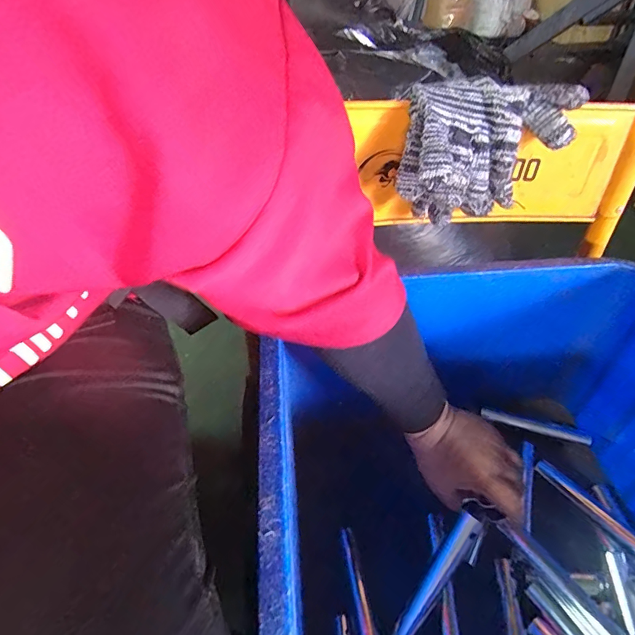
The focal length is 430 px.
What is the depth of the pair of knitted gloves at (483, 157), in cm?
40.7
